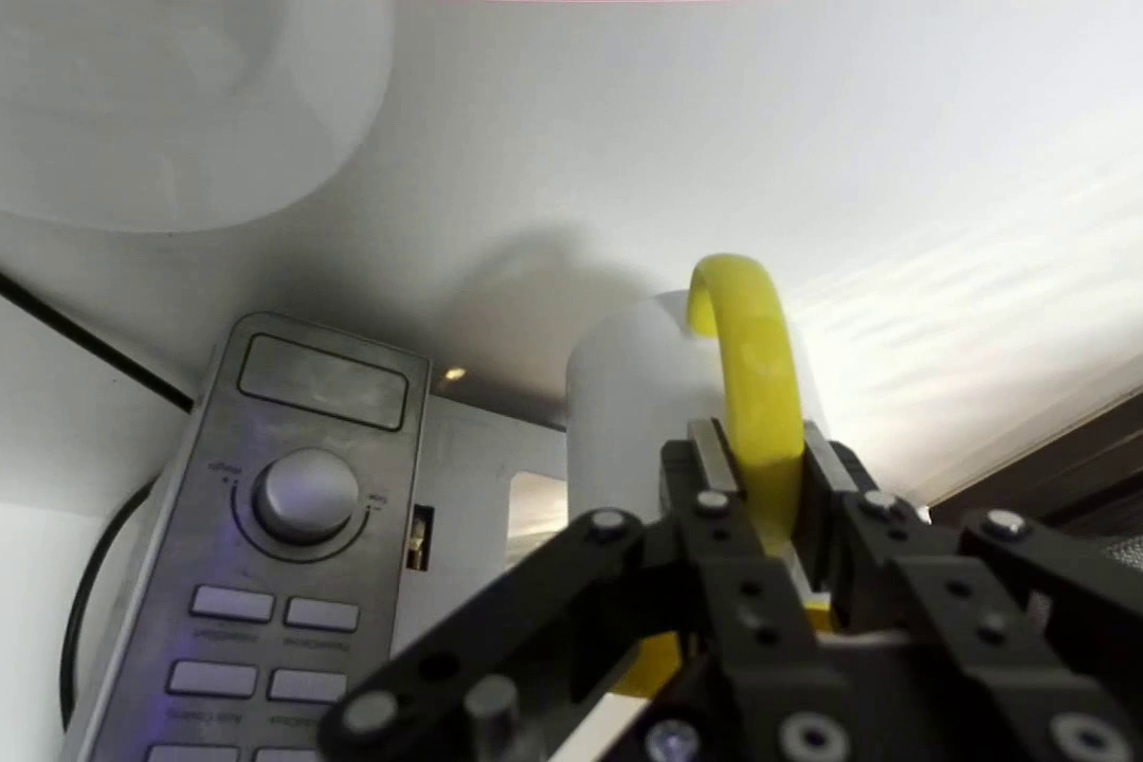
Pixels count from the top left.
The distance from the camera to the white plate at [152, 114] is 0.23 meters.
